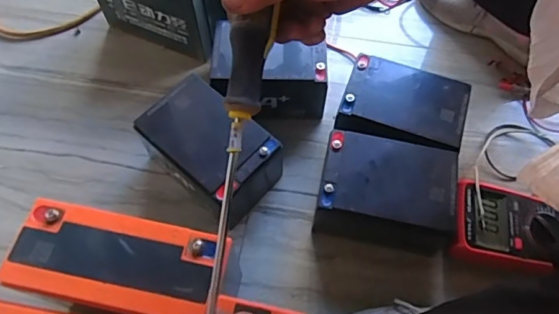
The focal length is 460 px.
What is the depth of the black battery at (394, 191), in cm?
57.3
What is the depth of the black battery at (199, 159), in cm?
59.1
